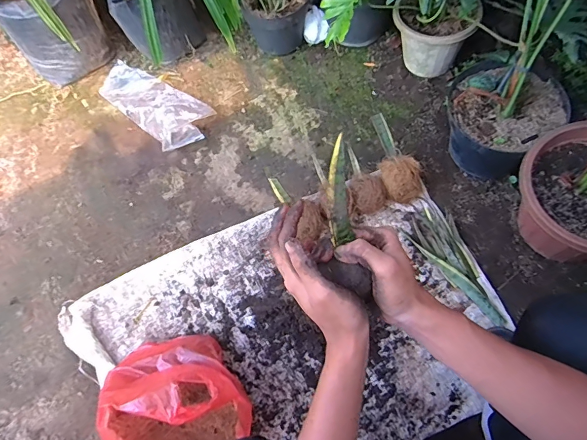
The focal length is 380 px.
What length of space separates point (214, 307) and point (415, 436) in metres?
0.539

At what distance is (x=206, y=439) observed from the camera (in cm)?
79.4

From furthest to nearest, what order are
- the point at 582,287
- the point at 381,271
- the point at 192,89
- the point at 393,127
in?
the point at 192,89 → the point at 393,127 → the point at 582,287 → the point at 381,271

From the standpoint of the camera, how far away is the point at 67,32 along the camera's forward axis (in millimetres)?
1169

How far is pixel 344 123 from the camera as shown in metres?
1.130

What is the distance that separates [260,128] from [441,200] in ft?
1.858

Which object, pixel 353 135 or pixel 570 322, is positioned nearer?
pixel 570 322

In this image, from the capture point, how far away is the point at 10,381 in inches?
36.31

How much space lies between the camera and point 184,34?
123.9cm

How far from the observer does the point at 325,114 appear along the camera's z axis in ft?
3.803

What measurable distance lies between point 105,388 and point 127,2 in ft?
3.244

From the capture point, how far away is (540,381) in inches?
13.61

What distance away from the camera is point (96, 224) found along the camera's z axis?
1.083 meters

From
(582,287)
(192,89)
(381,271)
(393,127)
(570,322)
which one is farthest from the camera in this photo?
(192,89)

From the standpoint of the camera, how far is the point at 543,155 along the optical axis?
812mm

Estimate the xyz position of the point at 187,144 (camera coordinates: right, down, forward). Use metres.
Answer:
(-0.300, -0.216, 1.139)

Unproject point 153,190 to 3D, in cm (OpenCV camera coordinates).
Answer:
(-38.1, -8.1, 110.4)

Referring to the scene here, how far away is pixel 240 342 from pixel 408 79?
91.9 cm

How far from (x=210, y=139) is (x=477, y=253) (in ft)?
2.664

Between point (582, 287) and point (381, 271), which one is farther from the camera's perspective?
point (582, 287)

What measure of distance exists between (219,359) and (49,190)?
709 millimetres

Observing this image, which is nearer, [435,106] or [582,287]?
[582,287]

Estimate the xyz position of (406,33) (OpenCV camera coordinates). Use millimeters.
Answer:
(319, -526, 1060)
